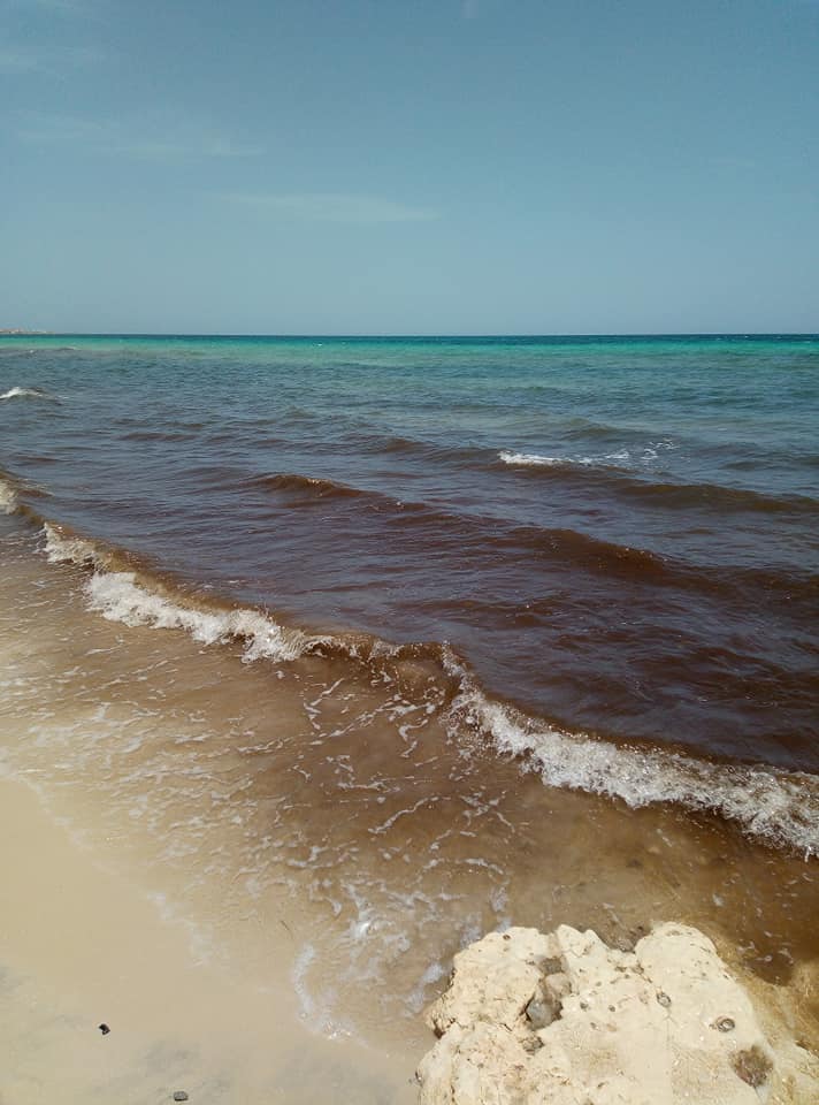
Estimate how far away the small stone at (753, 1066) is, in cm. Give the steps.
Edge pixels: (736, 1055), (767, 1079)
Physical size ≈ 16.2 cm
Apparent size = √((767 − 736)² + (1079 − 1055)²) = 39 px
Focal length ≈ 600 px
Depth = focal length × physical size / apparent size = 600 × 16.2 / 39 = 249.2 cm
